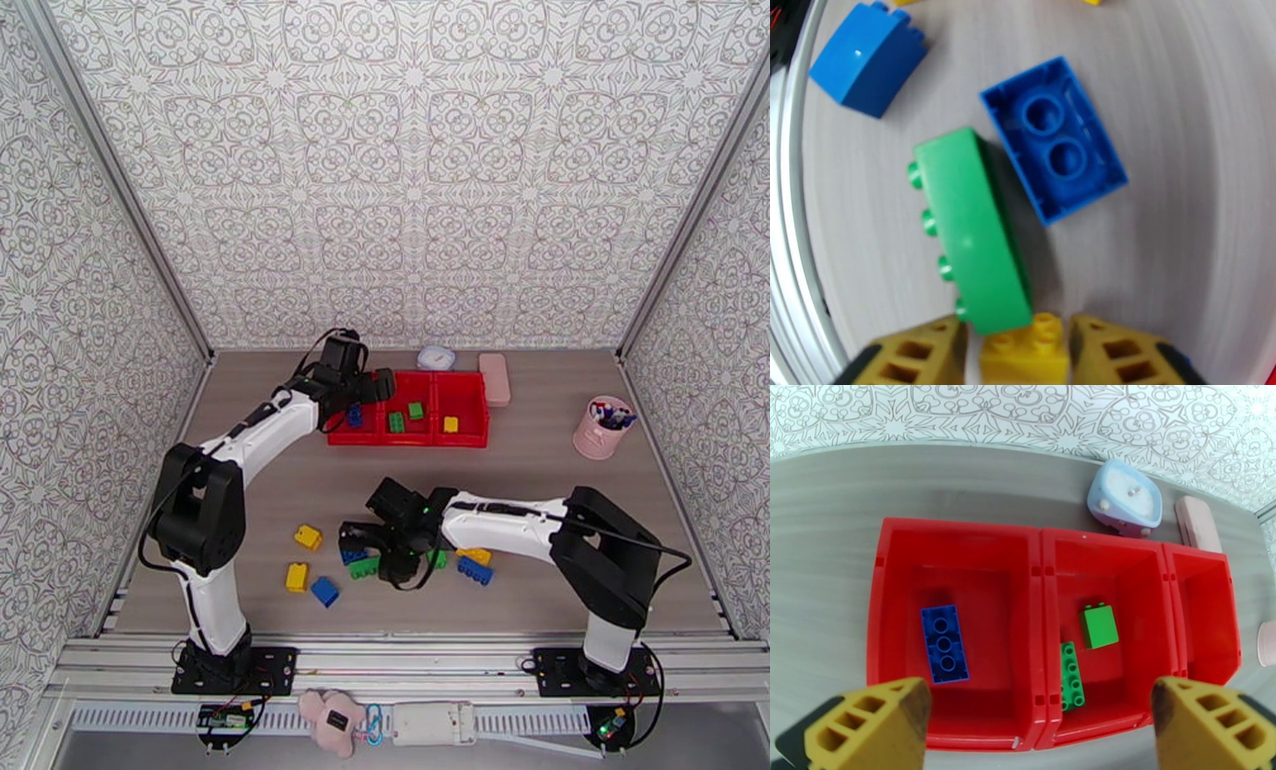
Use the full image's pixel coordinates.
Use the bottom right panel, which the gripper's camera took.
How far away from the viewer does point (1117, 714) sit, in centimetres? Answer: Roughly 21.1 cm.
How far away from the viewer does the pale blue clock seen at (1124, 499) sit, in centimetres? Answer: Roughly 29.0 cm.
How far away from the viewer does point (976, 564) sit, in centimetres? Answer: Roughly 23.7 cm.
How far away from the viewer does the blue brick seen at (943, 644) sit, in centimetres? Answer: Roughly 20.5 cm.
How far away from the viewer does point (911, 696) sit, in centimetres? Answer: Roughly 7.7 cm.
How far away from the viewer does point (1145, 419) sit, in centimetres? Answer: Roughly 29.0 cm.
